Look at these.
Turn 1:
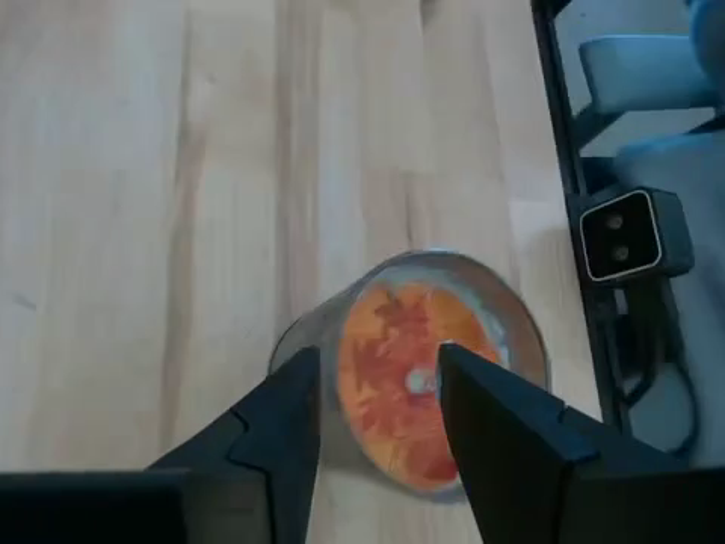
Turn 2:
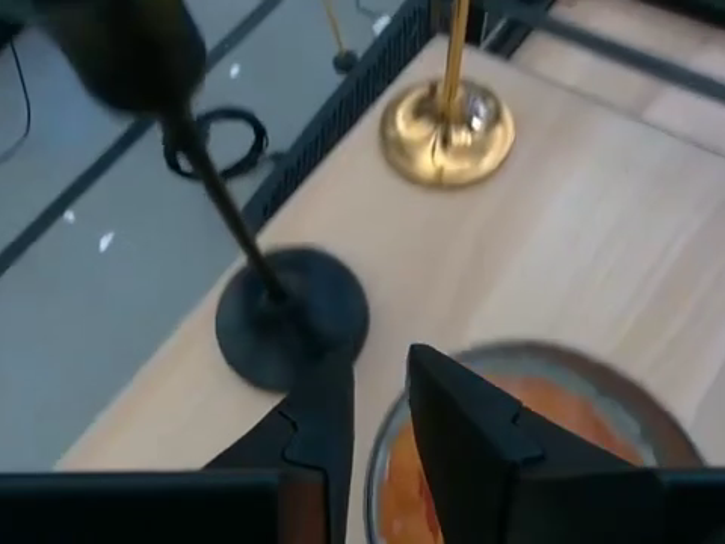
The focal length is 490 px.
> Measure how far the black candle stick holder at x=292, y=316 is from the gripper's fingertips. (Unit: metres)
roughly 0.093 meters
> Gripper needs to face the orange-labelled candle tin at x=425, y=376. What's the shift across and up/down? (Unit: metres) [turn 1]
0.018 meters right, 0.023 meters down
